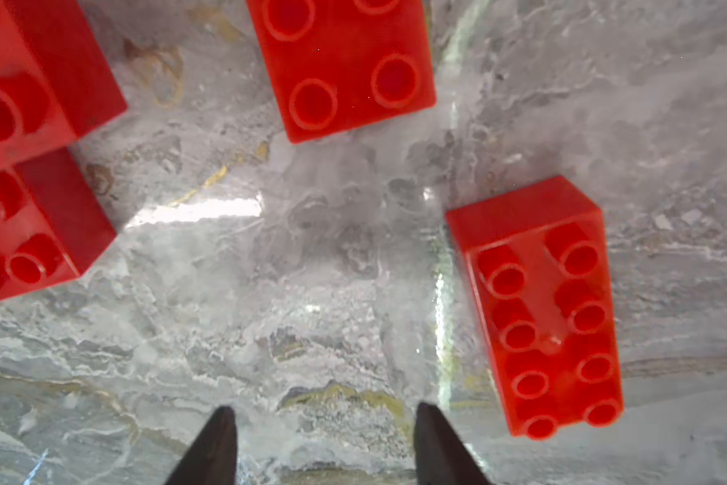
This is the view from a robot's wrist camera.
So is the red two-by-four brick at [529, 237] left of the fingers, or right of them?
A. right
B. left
A.
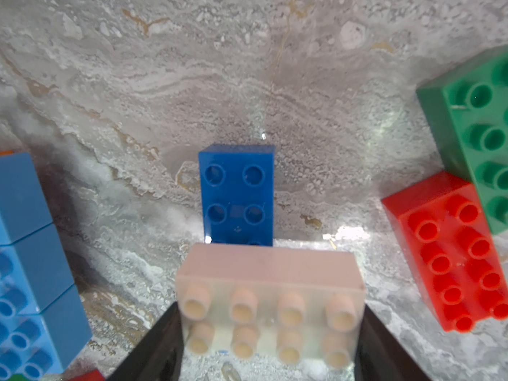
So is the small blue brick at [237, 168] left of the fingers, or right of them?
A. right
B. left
B.
